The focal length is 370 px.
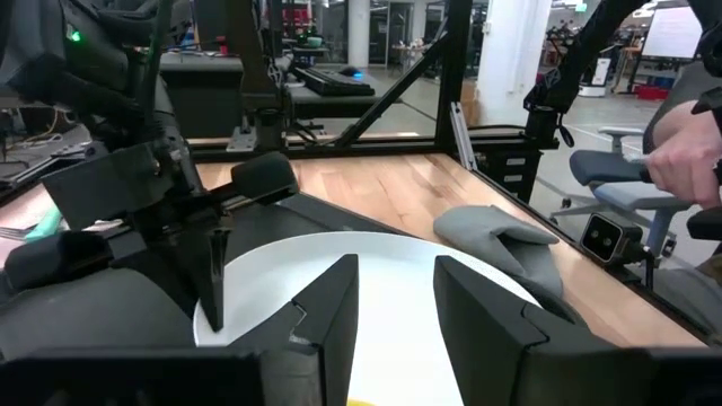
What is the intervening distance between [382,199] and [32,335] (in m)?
0.416

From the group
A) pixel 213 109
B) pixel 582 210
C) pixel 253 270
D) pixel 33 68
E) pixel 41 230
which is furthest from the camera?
pixel 582 210

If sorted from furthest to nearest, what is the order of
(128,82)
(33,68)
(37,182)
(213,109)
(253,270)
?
1. (213,109)
2. (37,182)
3. (253,270)
4. (128,82)
5. (33,68)

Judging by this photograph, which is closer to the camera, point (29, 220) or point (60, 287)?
point (60, 287)

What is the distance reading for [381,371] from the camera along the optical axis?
26.4 cm

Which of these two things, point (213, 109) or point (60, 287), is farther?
point (213, 109)

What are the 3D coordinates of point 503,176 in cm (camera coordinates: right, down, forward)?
(31.1, -6.6, 81.2)

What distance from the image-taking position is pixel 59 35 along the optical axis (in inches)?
7.01

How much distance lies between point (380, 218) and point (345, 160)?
0.234 metres

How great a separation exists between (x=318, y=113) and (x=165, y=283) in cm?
76.1

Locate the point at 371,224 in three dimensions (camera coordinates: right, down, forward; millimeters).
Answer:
(10, 24, 463)

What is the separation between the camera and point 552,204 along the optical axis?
2337 mm

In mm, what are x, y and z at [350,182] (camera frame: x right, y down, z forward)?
(-23, -40, 612)

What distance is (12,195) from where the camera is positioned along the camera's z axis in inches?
20.74

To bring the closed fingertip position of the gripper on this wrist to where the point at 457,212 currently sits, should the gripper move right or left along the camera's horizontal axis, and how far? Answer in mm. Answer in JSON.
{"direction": "right", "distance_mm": 103}

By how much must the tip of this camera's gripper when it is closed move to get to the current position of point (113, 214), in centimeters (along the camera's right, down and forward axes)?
(-16.1, -1.4, 10.9)

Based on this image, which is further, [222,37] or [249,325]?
[222,37]

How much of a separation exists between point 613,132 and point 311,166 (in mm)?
2287

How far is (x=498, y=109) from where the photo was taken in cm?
343.4

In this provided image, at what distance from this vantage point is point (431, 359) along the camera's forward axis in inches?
10.81

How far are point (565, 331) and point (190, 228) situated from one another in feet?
0.798

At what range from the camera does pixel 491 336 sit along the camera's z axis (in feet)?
0.226

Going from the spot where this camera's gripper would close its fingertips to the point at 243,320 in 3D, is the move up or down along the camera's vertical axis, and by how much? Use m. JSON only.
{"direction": "down", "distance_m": 0.070}

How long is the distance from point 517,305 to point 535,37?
12.373ft

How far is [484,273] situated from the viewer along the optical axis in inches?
13.13

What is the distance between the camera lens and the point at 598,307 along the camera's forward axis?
0.348m

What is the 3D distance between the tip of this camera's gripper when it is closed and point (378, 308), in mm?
224
